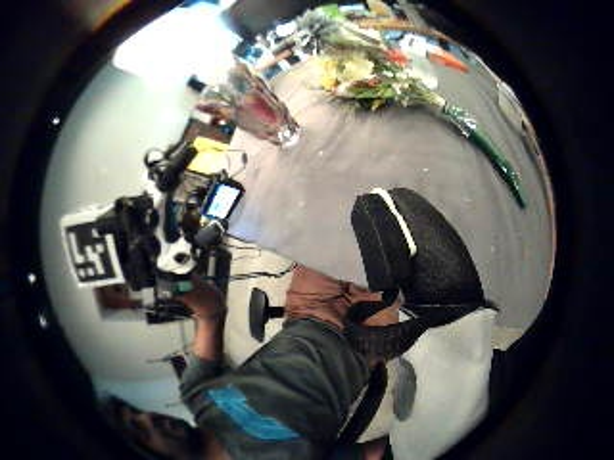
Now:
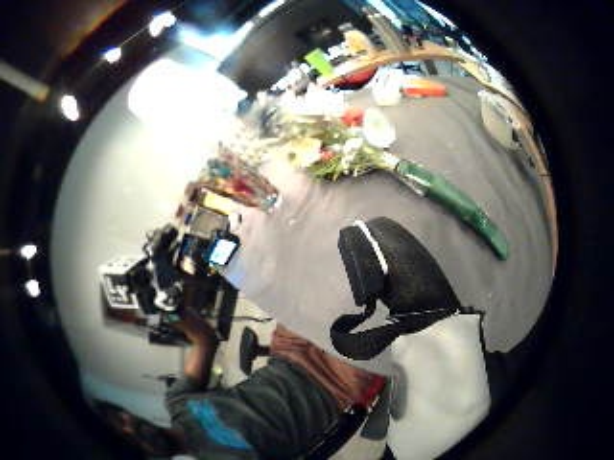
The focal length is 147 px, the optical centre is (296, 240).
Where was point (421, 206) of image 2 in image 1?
[463, 146]
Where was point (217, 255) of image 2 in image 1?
[217, 207]
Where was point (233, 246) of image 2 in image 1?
[236, 193]
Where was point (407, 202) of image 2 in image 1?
[451, 141]
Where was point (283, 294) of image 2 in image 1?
[319, 236]
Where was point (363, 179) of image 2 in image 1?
[408, 112]
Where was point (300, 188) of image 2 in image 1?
[328, 119]
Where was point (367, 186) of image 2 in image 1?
[412, 120]
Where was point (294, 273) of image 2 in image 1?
[334, 209]
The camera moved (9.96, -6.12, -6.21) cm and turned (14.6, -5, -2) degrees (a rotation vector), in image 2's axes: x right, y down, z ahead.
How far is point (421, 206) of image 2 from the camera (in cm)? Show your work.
Same point in image 1: (463, 146)
Lens distortion: too large to triangulate
Depth ≈ 18.6 cm
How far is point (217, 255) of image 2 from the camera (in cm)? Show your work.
Same point in image 1: (217, 207)
Lens distortion: too large to triangulate
Depth ≈ 55.3 cm
